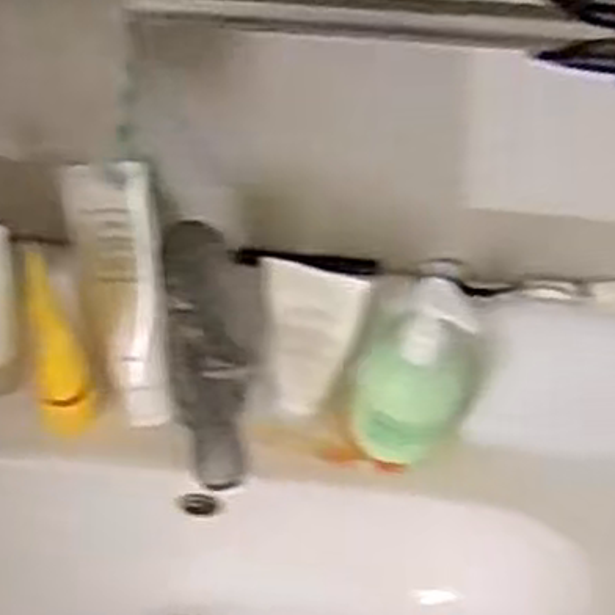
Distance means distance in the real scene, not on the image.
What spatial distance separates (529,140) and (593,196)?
0.055 metres

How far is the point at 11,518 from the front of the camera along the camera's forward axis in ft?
2.523

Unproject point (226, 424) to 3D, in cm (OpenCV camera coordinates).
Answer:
(-4.5, 6.5, 63.3)

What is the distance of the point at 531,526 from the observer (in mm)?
728

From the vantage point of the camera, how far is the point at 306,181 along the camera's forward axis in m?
0.733

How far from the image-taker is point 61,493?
2.542 ft

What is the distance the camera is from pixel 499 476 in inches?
29.41

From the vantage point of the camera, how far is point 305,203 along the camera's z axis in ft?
2.426

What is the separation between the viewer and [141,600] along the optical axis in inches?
31.36

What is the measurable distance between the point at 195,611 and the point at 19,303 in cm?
26.1

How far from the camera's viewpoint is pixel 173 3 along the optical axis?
501 millimetres

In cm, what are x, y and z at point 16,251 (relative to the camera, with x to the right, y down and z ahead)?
(-16.7, -3.1, 66.3)

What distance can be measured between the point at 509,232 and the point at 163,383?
0.776ft

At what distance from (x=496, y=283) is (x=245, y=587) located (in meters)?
0.269

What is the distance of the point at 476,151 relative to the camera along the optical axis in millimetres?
701

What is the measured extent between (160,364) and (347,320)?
0.127 metres

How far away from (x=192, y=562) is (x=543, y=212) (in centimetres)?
33.2

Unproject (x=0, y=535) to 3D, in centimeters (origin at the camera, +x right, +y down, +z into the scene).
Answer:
(-21.2, 15.6, 76.9)
